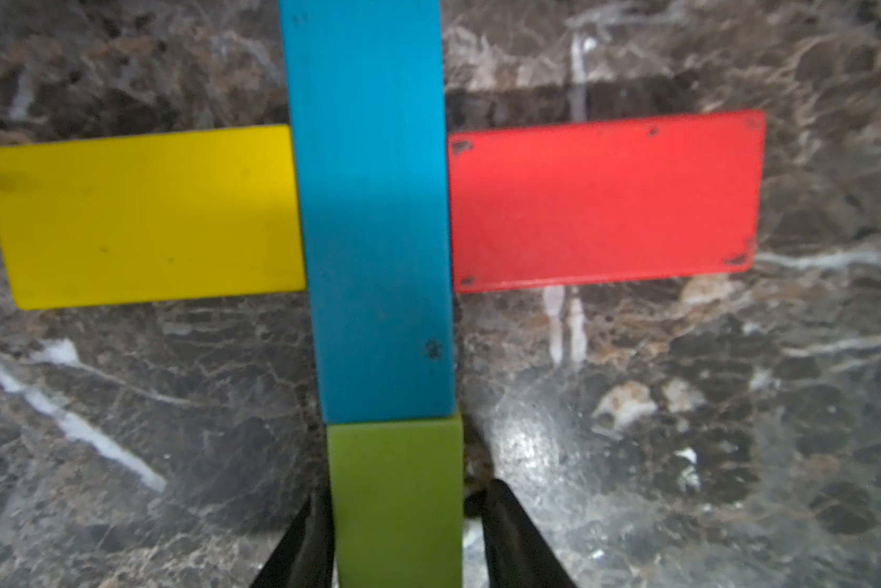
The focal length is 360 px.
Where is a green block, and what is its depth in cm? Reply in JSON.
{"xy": [396, 536], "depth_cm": 8.1}
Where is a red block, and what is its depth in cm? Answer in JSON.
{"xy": [601, 202], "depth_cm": 6.9}
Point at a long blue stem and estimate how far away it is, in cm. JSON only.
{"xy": [373, 206], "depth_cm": 6.9}
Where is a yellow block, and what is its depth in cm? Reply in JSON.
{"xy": [141, 217], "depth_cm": 6.9}
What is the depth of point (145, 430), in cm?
9.3
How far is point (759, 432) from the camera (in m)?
0.09
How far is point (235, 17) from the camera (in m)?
0.08
